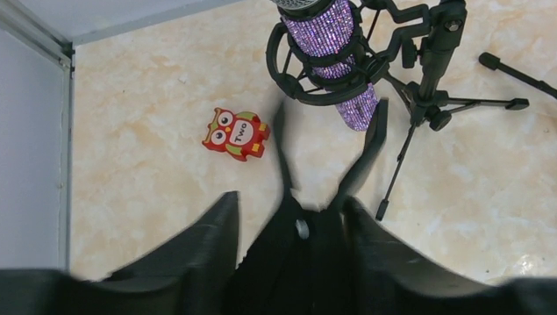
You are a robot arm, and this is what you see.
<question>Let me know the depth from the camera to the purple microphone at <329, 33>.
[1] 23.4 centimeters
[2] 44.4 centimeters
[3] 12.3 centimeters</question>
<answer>1</answer>
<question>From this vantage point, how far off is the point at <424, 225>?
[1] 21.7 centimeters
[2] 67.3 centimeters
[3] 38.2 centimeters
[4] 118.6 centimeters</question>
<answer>3</answer>
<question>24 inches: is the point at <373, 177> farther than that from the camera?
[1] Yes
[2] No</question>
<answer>2</answer>
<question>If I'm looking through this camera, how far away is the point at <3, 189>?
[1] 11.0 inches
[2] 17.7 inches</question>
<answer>2</answer>
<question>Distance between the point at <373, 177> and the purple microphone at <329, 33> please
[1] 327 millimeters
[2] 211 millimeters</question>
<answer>2</answer>
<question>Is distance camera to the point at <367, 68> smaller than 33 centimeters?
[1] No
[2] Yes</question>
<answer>2</answer>
